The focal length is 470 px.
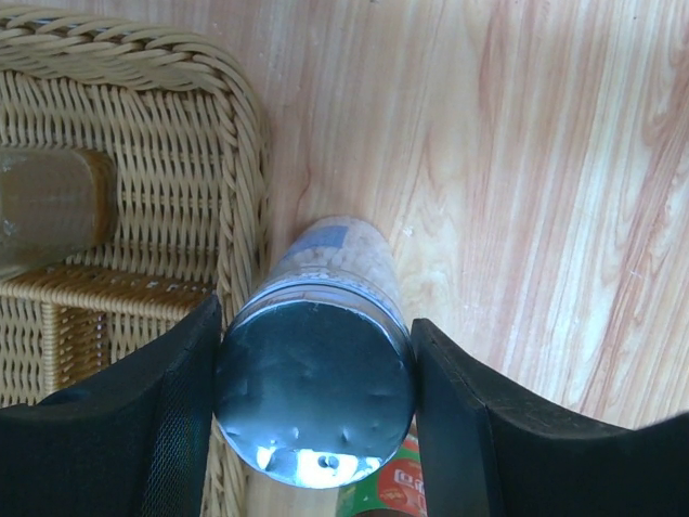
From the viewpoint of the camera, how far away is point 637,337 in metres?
0.27

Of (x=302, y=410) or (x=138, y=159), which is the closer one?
(x=302, y=410)

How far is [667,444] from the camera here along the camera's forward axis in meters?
0.04

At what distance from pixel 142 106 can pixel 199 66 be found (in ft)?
0.25

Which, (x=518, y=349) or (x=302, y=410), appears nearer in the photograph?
(x=302, y=410)

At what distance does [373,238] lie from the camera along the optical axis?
0.23 m

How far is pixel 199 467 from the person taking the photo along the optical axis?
8.5cm

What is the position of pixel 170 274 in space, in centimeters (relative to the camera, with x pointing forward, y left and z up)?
(27.3, 10.3, -1.0)

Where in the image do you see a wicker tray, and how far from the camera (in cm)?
[134,63], 21.1 cm

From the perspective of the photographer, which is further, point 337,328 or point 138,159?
point 138,159

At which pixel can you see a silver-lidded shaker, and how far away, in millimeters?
(316, 388), 122 millimeters

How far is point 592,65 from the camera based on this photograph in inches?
9.42

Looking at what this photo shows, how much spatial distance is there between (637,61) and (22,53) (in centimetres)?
30.4

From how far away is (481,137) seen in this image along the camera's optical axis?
0.823 ft

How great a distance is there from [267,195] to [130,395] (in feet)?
0.66

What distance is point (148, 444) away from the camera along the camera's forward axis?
0.06 m

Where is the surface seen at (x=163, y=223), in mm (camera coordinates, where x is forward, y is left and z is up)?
(268, 105, 20)

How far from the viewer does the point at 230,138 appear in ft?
0.65

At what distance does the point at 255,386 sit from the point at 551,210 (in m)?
0.20
